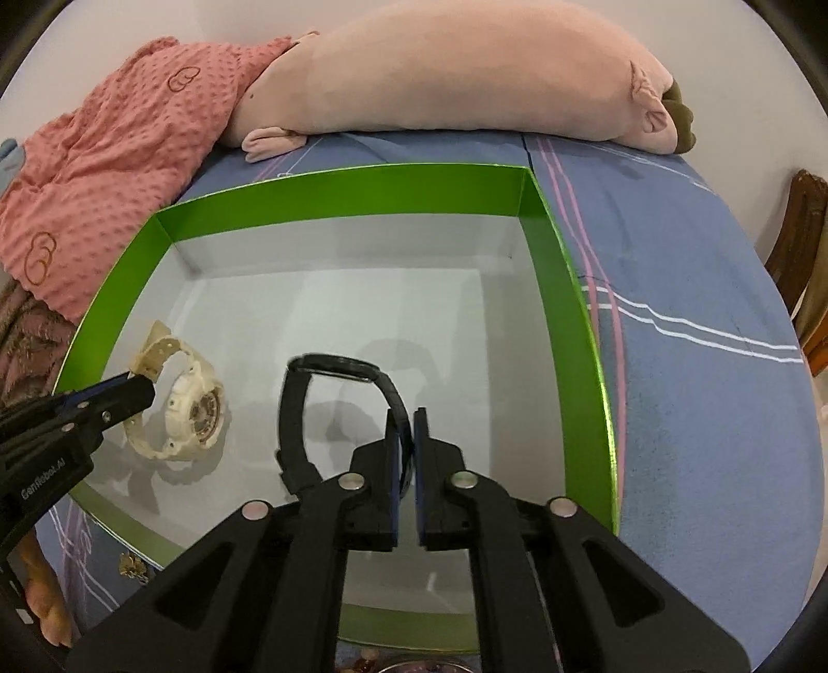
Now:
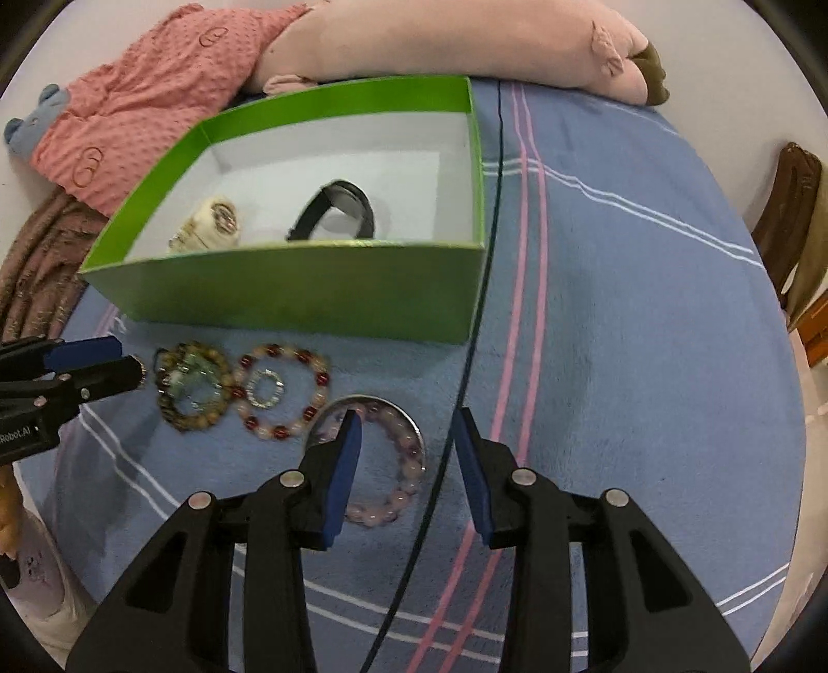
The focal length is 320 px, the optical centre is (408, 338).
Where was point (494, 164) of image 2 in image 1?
hidden
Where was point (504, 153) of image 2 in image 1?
hidden
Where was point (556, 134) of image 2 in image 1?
[608, 222]
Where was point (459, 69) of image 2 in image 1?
[477, 122]
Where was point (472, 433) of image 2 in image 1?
on the gripper
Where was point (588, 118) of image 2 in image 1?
[631, 186]
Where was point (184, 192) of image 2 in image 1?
[145, 316]
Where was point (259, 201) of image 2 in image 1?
[239, 344]
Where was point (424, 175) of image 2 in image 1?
[466, 318]
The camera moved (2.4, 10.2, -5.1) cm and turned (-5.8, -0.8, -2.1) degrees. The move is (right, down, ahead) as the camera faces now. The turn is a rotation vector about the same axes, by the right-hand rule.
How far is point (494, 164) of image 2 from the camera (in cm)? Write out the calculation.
Match in image 1: hidden, so can't triangulate
Depth ≈ 23.2 cm
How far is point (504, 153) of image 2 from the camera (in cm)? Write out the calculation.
Match in image 1: hidden, so can't triangulate
Depth ≈ 23.9 cm
